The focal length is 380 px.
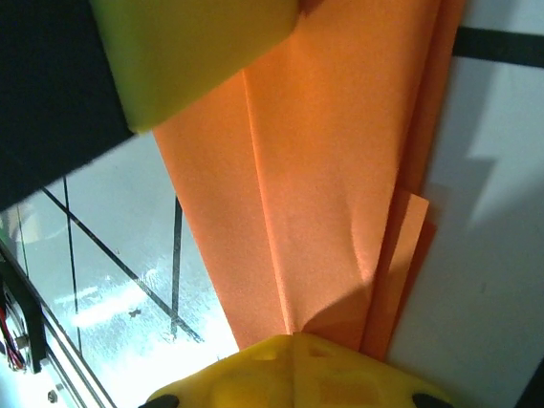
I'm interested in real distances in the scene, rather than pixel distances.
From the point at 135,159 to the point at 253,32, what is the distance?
8.6cm

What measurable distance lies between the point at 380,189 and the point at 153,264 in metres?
0.10

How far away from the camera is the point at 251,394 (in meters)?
0.07

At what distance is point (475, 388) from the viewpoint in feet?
0.21

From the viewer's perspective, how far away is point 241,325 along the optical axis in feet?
0.35

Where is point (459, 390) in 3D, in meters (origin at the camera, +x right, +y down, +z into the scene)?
(0.034, 0.034, 0.066)

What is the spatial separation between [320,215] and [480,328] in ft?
0.12

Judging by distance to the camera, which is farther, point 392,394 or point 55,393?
point 55,393

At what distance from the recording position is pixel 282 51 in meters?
0.08

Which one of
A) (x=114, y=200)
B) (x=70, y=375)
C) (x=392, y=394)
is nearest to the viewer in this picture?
(x=392, y=394)

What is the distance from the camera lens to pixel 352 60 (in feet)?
0.22

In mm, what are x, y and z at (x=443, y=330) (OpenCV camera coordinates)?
(31, 23, 66)

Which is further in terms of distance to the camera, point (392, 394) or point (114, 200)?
point (114, 200)

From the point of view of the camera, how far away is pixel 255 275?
0.10 meters

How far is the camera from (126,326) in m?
0.17

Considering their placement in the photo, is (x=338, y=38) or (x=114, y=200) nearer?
(x=338, y=38)

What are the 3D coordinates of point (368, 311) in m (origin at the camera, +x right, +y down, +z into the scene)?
(0.020, 0.022, 0.076)

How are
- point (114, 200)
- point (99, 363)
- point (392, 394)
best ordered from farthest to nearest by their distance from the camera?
point (99, 363) → point (114, 200) → point (392, 394)

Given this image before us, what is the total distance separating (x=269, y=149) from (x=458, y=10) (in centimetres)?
4.4

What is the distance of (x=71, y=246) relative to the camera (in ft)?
0.68

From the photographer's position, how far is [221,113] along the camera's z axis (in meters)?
0.09

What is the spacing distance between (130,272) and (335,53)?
0.416 feet
